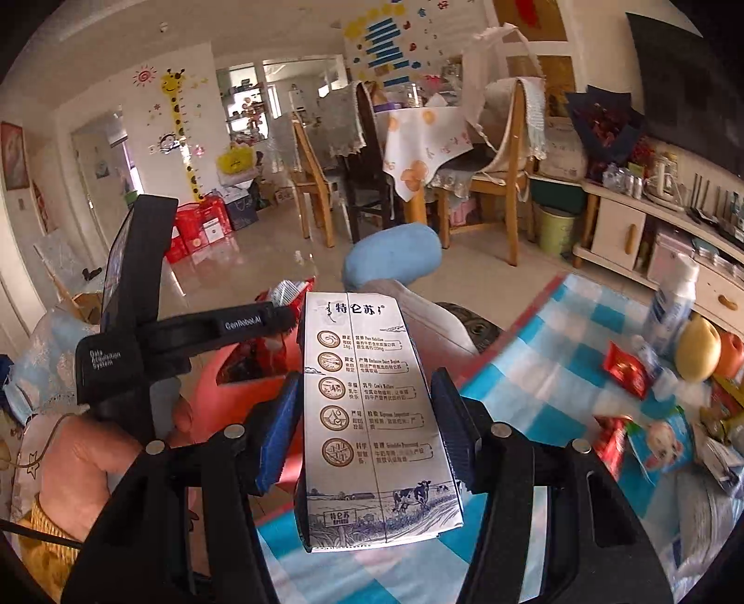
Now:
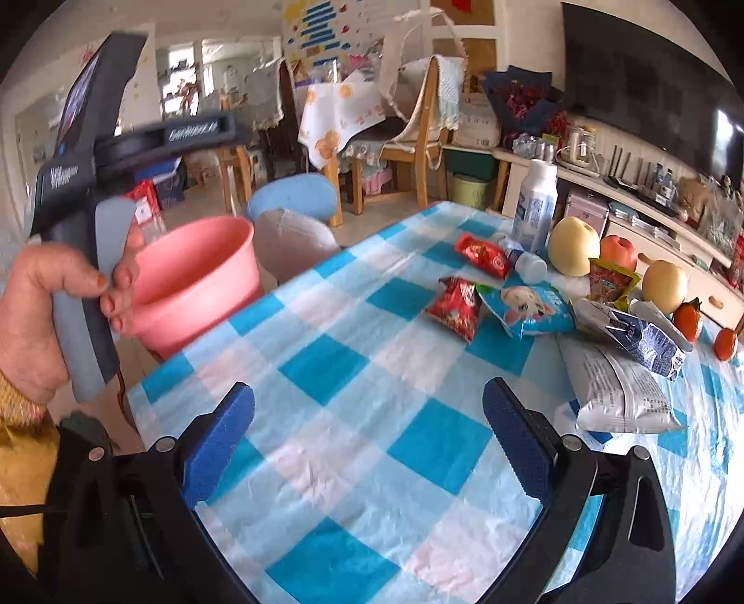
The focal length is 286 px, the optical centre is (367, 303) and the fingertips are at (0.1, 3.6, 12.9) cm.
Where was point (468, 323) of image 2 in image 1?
[615, 469]
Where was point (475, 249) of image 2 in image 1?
[622, 368]
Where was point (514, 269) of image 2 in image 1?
[651, 388]
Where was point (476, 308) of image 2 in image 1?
[623, 452]
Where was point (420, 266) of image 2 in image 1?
[567, 386]
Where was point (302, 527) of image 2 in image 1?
out of view
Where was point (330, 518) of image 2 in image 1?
out of view
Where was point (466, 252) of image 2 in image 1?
[613, 371]
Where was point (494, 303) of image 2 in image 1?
[639, 445]
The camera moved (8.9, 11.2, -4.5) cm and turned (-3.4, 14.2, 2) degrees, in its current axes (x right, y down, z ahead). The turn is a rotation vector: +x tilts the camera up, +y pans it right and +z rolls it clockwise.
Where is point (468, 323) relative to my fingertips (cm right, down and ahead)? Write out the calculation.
Same point in image 1: (615, 469)
Lens distortion: too large to triangulate
Depth ≈ 24.7 cm
Right of the camera ≈ 9.2 cm
Down from the camera ≈ 1.8 cm
Offset = (right, down, depth) - fingertips = (9.2, 1.8, 24.7) - (0.1, 3.6, 12.9) = (9.1, -1.8, 11.8) cm
If I closed now, would that point be between the fingertips? no
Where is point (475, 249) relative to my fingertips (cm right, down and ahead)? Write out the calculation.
Same point in image 1: (622, 368)
Lens distortion: too large to triangulate
Depth ≈ 32.3 cm
Right of the camera ≈ 13.1 cm
Down from the camera ≈ -6.5 cm
Offset = (right, down, depth) - fingertips = (13.1, -6.5, 32.3) - (0.1, 3.6, 12.9) = (13.0, -10.1, 19.4) cm
If I closed now, would that point be between the fingertips? no
